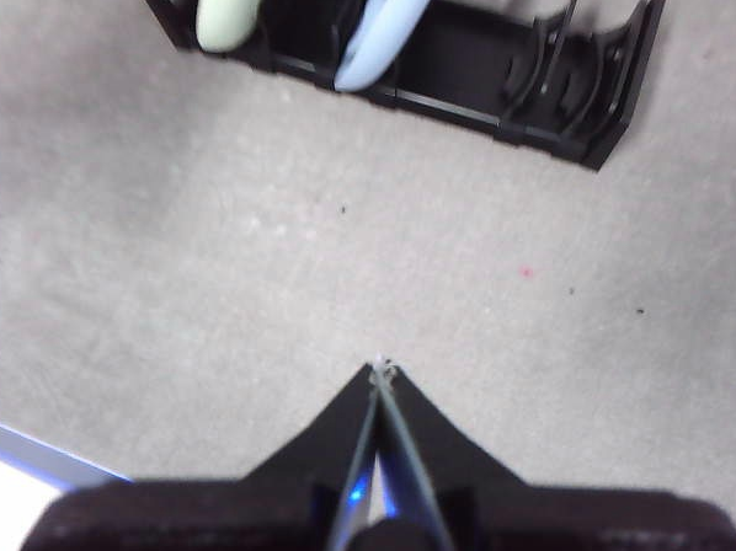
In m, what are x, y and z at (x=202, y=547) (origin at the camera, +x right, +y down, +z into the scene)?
(-0.016, 0.026, 0.054)

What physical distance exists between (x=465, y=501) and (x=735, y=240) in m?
0.465

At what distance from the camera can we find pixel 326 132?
1.591ft

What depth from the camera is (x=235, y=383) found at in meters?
0.435

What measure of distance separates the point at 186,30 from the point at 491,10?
26.9 cm

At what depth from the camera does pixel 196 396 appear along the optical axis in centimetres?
43.5

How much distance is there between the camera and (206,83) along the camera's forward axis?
1.662ft

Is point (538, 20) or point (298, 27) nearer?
point (538, 20)

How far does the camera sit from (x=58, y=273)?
468mm

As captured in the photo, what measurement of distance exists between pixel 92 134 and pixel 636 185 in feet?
1.538

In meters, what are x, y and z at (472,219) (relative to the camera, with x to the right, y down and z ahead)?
(0.086, -0.046, 0.454)

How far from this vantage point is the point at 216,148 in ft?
1.602

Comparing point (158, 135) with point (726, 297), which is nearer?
point (726, 297)

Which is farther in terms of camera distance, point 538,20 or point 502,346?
point 538,20

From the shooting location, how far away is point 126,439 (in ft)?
1.412

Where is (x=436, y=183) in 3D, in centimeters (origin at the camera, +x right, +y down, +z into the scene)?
(5.8, -7.7, 46.4)

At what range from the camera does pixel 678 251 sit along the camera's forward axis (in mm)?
432

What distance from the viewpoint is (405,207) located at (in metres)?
0.461

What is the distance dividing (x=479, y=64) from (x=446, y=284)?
7.90 inches

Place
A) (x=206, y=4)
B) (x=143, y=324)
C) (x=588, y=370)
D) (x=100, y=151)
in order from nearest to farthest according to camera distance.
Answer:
1. (x=206, y=4)
2. (x=588, y=370)
3. (x=143, y=324)
4. (x=100, y=151)

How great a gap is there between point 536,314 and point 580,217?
0.295 feet

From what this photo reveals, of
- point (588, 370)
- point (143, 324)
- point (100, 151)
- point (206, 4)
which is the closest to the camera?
point (206, 4)

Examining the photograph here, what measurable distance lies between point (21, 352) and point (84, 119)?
0.208 meters
